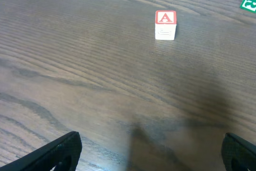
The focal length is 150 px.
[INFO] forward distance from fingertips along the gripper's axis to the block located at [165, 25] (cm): 16.1
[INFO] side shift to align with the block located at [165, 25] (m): right: 0.023
